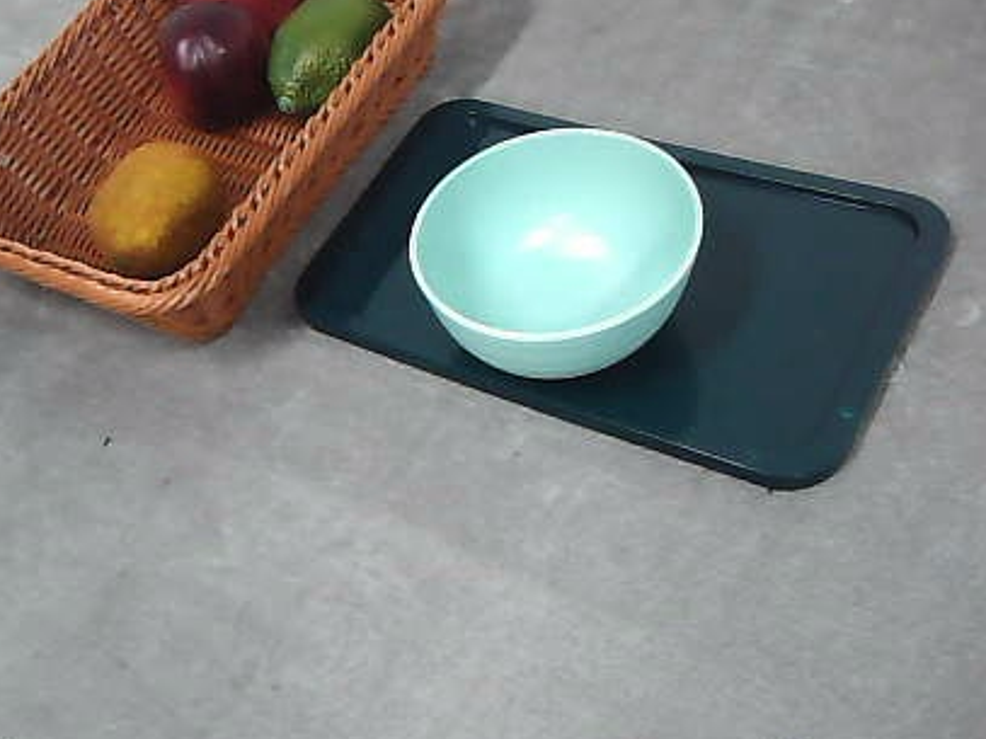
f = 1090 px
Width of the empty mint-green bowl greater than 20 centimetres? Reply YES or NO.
NO
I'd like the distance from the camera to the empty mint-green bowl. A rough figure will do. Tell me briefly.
Estimated at 51 centimetres.
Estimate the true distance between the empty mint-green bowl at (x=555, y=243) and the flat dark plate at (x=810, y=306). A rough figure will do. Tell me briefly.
About 11 centimetres.
